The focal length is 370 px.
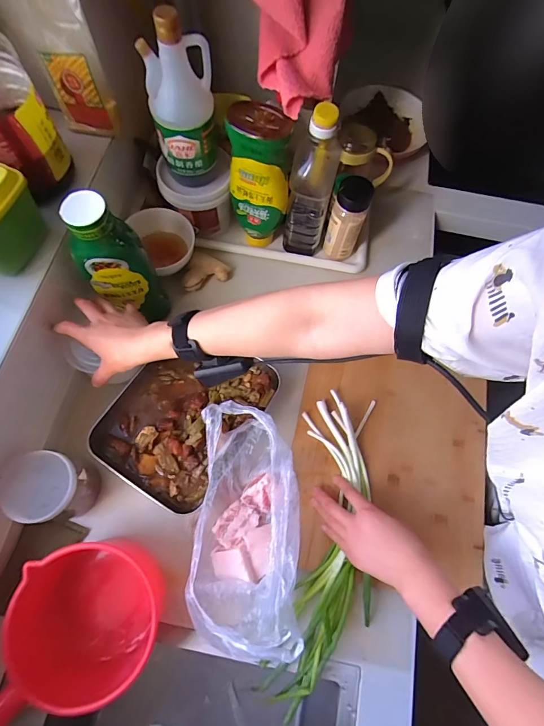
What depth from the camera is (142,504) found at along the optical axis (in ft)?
1.789

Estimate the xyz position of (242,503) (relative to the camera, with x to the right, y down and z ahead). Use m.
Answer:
(-0.041, 0.192, 0.508)

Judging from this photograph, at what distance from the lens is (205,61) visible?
48.0cm

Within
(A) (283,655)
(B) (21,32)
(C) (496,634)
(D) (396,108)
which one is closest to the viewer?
(C) (496,634)

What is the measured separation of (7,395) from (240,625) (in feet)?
1.396

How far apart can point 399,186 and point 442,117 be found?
0.476 feet

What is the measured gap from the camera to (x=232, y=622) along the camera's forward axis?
0.443m

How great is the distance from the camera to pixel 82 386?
1.862 ft

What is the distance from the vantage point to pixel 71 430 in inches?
21.98

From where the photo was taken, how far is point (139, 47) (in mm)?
457

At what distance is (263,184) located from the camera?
57.0 centimetres

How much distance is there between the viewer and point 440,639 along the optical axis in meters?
0.351

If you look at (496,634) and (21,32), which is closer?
(496,634)

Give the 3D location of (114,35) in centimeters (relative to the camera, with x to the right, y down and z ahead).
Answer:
(-23.7, -49.3, 55.9)

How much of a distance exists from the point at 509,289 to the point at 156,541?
20.77 inches

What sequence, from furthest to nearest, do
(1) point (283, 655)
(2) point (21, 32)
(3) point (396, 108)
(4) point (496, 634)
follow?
(3) point (396, 108), (2) point (21, 32), (1) point (283, 655), (4) point (496, 634)

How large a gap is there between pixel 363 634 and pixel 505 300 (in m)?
0.488

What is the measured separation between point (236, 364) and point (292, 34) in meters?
0.461

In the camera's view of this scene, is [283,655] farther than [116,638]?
No

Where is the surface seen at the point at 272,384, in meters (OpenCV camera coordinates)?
(0.001, 0.034, 0.599)

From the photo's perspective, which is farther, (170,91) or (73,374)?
(73,374)

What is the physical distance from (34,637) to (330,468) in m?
0.420

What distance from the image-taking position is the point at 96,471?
0.556 m
